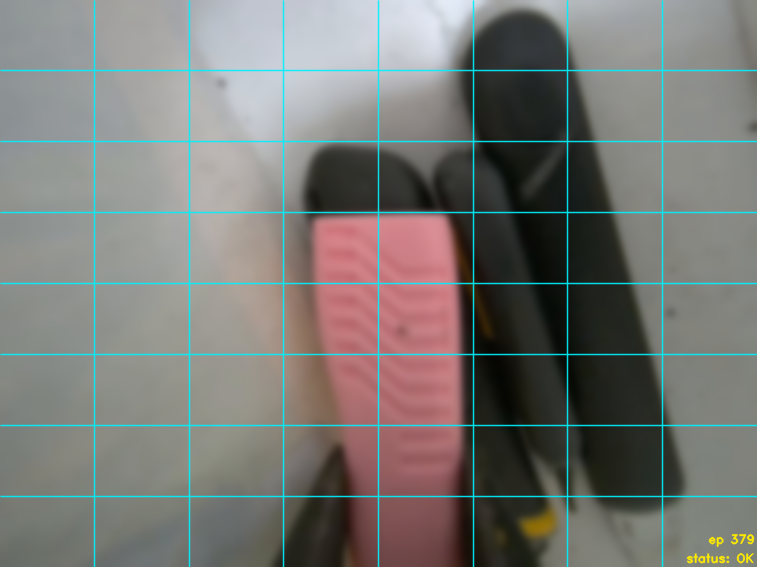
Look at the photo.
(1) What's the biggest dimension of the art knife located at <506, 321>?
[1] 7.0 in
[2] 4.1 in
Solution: [2] 4.1 in
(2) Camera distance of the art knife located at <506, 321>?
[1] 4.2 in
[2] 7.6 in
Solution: [1] 4.2 in
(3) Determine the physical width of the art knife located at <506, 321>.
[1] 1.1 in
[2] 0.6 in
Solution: [2] 0.6 in
